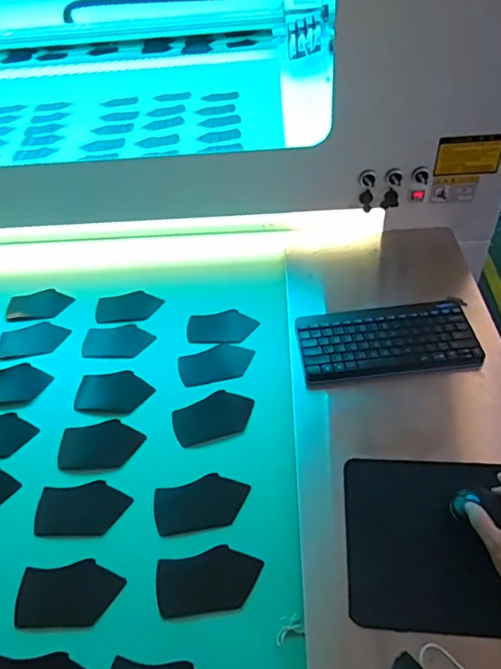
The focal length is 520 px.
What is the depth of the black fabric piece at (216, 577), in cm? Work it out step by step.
Opposite edges: (156, 583), (263, 568)
Real size ≈ 13.5 cm
Size in pixels = √((263 − 156)² + (583 − 568)²) = 108 px
Depth = focal length × real size ÷ size in pixels = 520 × 13.5 ÷ 108 = 65.0 cm
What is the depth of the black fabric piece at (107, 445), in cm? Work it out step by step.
Opposite edges: (58, 455), (145, 438)
Real size ≈ 13.7 cm
Size in pixels = √((145 − 58)² + (455 − 438)²) = 89 px
Depth = focal length × real size ÷ size in pixels = 520 × 13.7 ÷ 89 = 80.0 cm
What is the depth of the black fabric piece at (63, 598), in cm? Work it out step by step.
Opposite edges: (18, 591), (123, 589)
Real size ≈ 13.0 cm
Size in pixels = √((123 − 18)² + (591 − 589)²) = 105 px
Depth = focal length × real size ÷ size in pixels = 520 × 13.0 ÷ 105 = 64.4 cm
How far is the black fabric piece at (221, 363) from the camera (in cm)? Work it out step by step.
Opposite edges: (178, 369), (254, 354)
Real size ≈ 13.6 cm
Size in pixels = √((254 − 178)² + (369 − 354)²) = 77 px
Depth = focal length × real size ÷ size in pixels = 520 × 13.6 ÷ 77 = 91.8 cm
